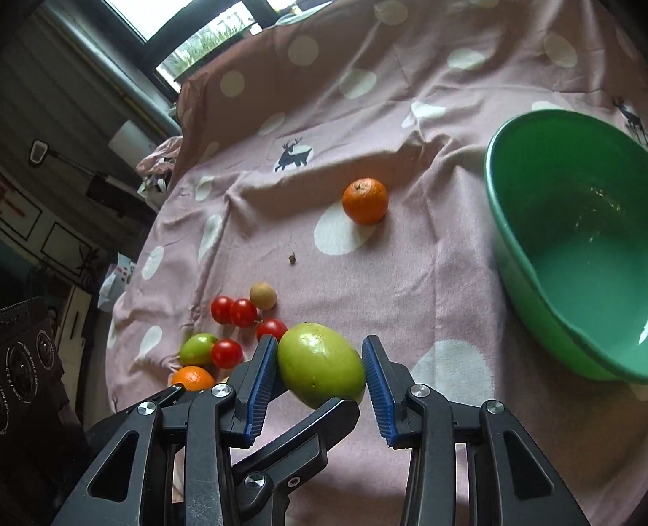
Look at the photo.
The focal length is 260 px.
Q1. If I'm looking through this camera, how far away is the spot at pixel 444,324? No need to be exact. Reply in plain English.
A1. About 15 centimeters.

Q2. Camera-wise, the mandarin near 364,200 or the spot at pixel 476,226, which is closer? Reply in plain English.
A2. That would be the spot at pixel 476,226.

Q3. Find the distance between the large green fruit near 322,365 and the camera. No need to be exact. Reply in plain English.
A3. The depth is 10 centimeters.

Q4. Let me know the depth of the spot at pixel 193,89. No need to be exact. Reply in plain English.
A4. 48 centimeters or so.

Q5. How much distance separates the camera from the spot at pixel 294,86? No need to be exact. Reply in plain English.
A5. Around 44 centimeters.

